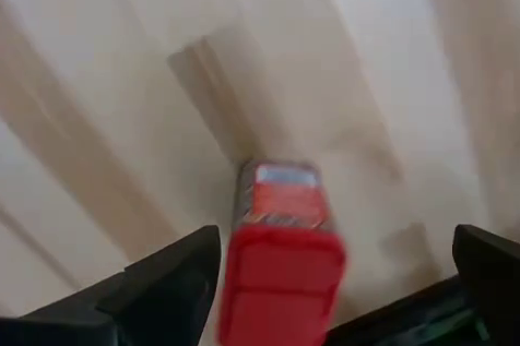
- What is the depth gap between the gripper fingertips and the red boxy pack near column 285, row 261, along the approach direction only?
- 1.5cm
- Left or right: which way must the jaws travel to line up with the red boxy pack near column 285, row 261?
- left
